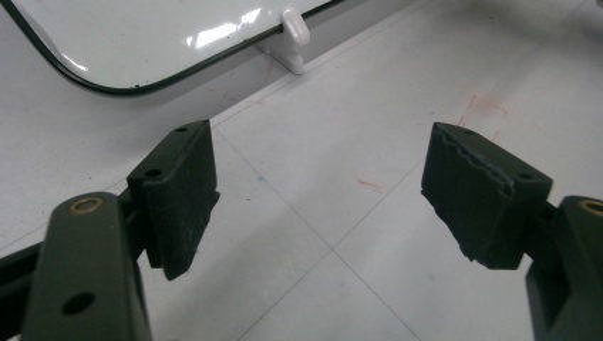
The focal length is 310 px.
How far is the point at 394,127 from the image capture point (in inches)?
7.48

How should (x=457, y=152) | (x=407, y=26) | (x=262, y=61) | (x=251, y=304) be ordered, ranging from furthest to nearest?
(x=407, y=26) > (x=262, y=61) > (x=251, y=304) > (x=457, y=152)

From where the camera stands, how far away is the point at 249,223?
147 mm

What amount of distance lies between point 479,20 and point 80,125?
313mm

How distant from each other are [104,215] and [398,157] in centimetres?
15.0

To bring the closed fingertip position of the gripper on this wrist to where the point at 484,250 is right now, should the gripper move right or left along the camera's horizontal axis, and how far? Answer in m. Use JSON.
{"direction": "right", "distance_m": 0.044}

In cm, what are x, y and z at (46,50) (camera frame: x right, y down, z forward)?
(-10.2, -4.8, 12.3)

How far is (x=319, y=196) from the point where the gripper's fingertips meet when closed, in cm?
5.4

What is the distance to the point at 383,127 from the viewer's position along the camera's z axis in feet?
0.620

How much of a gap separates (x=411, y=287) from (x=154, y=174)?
119 millimetres

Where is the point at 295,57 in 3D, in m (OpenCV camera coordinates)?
(-0.004, -0.072, 0.197)

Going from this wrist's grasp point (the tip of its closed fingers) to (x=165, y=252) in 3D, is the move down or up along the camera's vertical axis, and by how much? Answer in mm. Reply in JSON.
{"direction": "down", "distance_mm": 25}

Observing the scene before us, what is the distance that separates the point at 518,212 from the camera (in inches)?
2.92

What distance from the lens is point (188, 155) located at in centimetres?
8.6

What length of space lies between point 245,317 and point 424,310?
77 millimetres

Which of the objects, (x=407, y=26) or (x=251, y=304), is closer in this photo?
(x=251, y=304)

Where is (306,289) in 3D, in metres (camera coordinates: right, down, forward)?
(0.002, 0.051, 0.134)

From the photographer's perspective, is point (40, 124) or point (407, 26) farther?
point (407, 26)

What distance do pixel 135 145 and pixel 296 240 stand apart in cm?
9.8

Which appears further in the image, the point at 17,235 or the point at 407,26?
the point at 407,26

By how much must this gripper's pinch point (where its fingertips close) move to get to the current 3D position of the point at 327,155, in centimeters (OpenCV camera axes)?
(1.0, -0.4, 6.5)

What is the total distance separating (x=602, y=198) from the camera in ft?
0.595

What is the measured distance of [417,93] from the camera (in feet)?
0.685

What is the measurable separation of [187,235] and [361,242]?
0.091m

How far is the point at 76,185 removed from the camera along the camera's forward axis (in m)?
0.146

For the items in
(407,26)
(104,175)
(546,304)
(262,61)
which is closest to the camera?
(546,304)

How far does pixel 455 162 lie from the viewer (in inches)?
3.55
